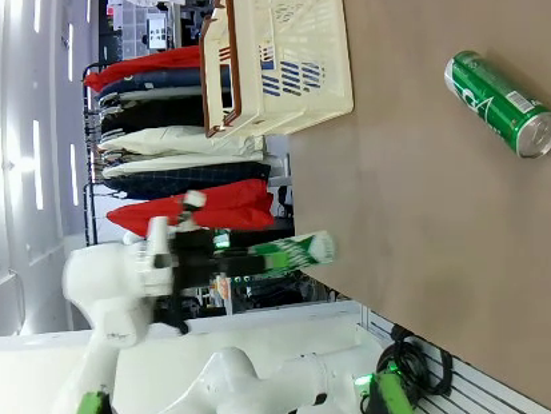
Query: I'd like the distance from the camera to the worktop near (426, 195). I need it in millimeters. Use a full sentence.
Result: The distance from the camera to the worktop near (426, 195) is 622 mm.
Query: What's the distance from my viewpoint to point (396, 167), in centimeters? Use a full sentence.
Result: Measured from the camera, point (396, 167) is 69.4 cm away.
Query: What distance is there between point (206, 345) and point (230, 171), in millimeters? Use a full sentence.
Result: Measured in 3D, the distance from point (206, 345) to point (230, 171) is 761 mm.
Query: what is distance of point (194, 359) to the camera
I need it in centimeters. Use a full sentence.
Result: The camera is separated from point (194, 359) by 198.4 cm.
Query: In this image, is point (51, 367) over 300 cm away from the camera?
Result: No
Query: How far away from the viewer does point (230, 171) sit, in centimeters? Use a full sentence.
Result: The distance between the lens and point (230, 171) is 209.0 cm.
